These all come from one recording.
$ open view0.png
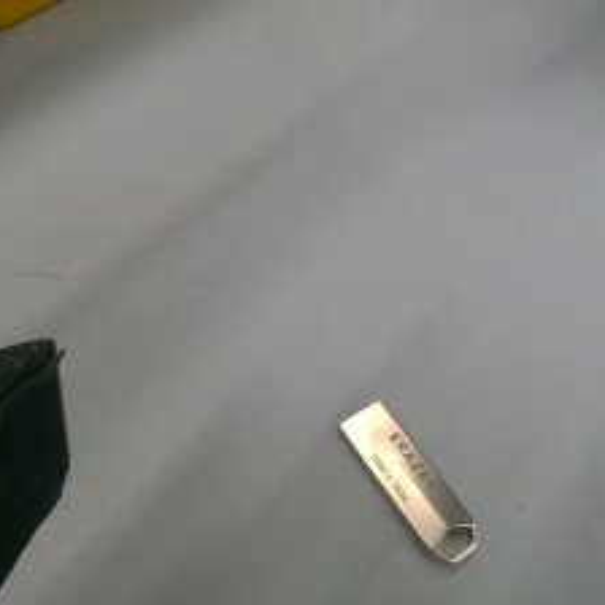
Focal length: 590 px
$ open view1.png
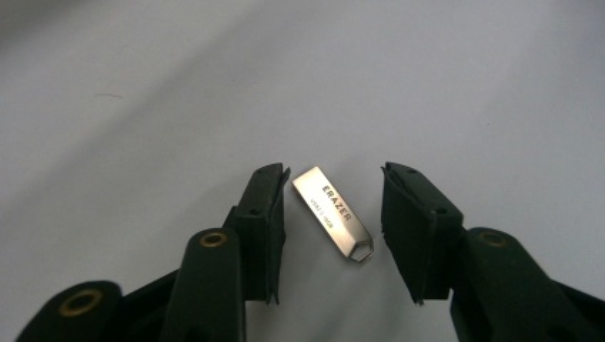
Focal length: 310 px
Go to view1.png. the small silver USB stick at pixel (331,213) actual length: 3.7 cm
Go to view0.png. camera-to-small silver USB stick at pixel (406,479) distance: 13.0 cm
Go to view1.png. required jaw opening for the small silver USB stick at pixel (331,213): 1.1 cm
